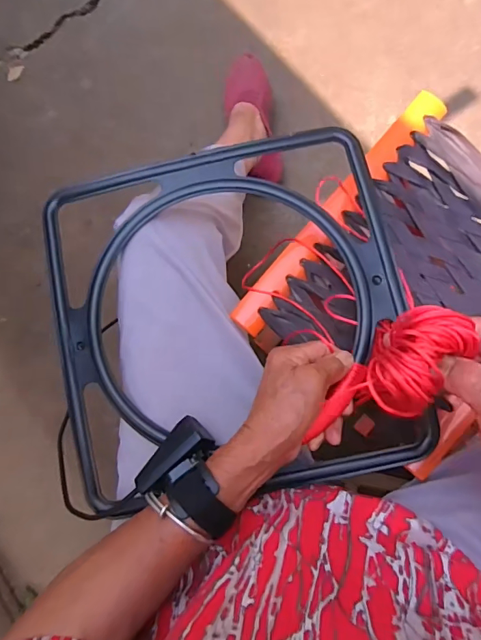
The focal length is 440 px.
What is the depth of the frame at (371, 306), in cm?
41.6
